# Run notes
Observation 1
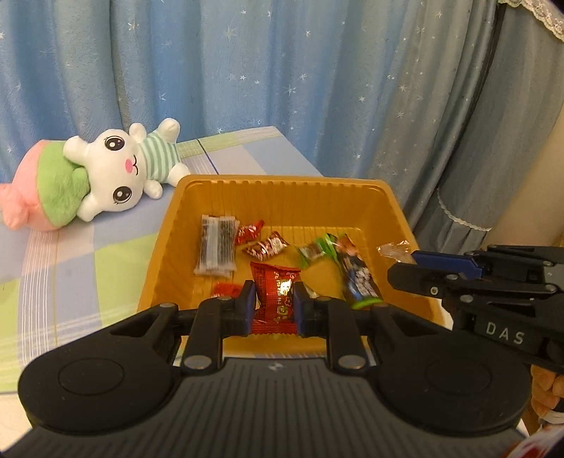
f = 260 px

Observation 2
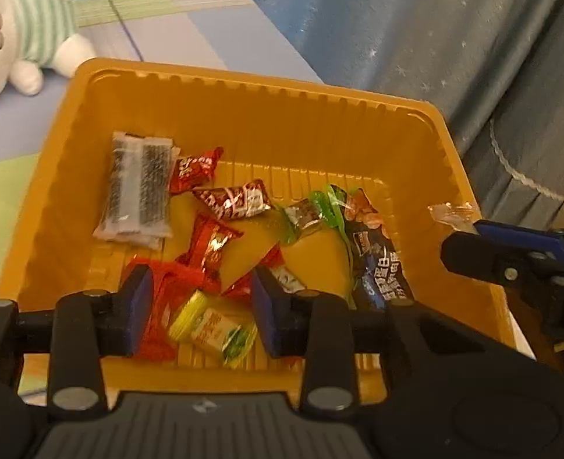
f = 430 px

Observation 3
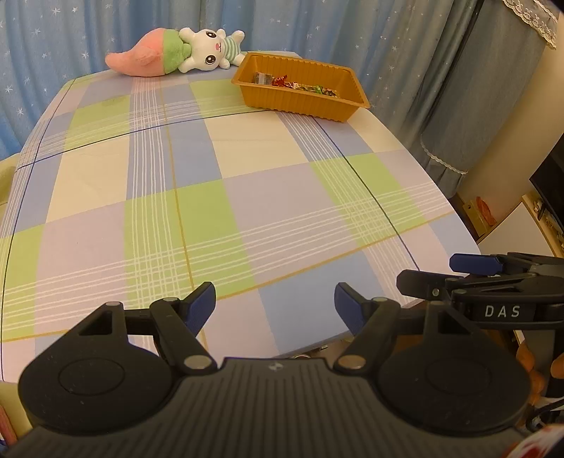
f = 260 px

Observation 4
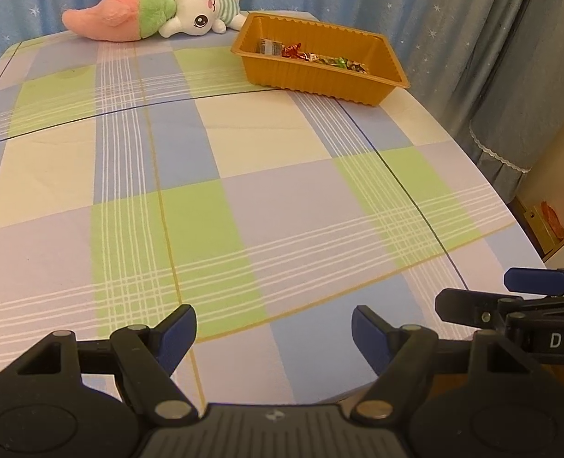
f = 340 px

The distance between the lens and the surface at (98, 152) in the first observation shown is 29.4 centimetres.
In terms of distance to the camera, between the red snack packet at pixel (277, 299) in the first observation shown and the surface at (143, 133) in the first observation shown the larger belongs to the surface at (143, 133) in the first observation shown.
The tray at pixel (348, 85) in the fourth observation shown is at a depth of 49.7 centimetres.
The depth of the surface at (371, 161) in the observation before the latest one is 46.1 centimetres.
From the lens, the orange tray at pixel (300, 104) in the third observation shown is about 48.7 centimetres away.
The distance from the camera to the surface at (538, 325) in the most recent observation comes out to 12.1 centimetres.
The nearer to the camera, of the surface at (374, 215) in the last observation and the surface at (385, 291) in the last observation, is the surface at (385, 291) in the last observation.
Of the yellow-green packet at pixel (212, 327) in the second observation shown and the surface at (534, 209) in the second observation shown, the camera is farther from the surface at (534, 209) in the second observation shown.
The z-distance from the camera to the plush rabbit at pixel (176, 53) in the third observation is 52.0 centimetres.
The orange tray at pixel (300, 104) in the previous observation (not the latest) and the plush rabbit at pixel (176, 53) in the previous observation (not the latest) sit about 34.8 centimetres from each other.
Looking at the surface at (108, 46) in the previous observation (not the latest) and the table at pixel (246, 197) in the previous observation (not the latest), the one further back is the surface at (108, 46) in the previous observation (not the latest).
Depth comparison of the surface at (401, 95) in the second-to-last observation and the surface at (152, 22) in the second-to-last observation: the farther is the surface at (401, 95) in the second-to-last observation.
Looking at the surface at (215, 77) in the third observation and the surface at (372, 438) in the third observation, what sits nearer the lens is the surface at (372, 438) in the third observation.
